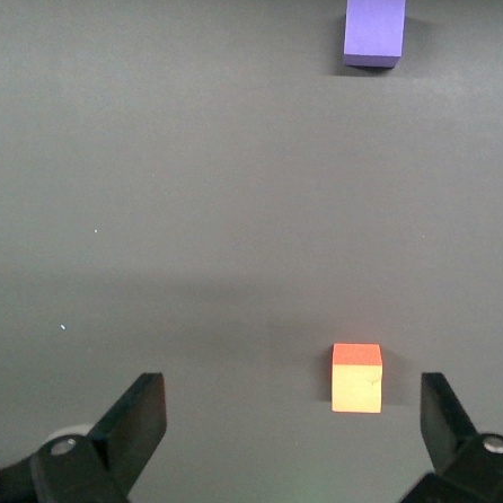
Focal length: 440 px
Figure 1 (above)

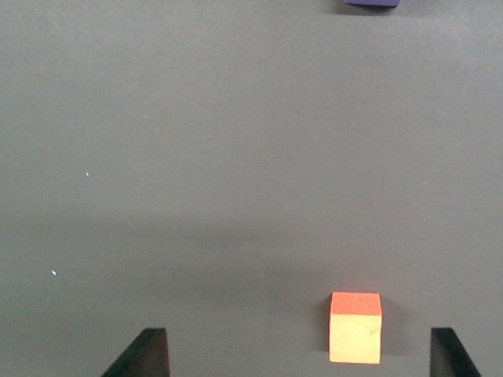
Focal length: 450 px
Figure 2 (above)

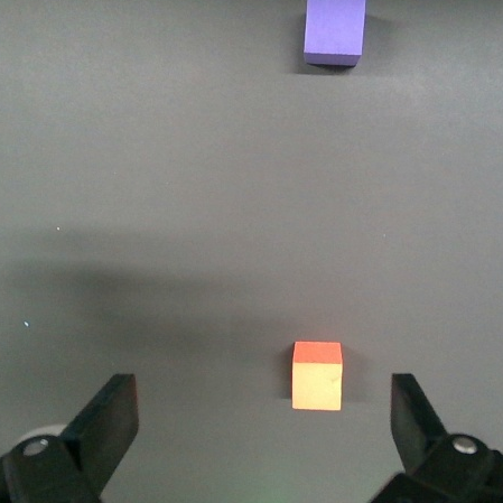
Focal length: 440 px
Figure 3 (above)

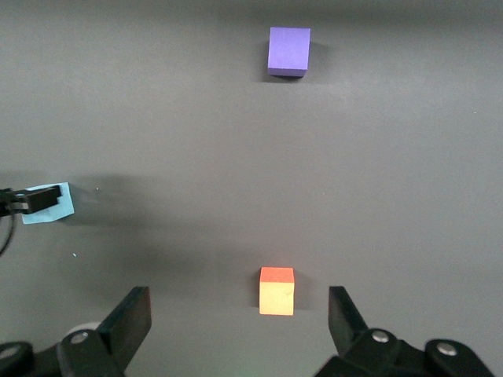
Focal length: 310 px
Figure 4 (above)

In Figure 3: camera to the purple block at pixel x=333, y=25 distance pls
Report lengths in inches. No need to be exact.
18 inches
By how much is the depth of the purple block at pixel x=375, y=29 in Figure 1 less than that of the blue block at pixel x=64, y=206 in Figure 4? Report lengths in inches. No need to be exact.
5 inches
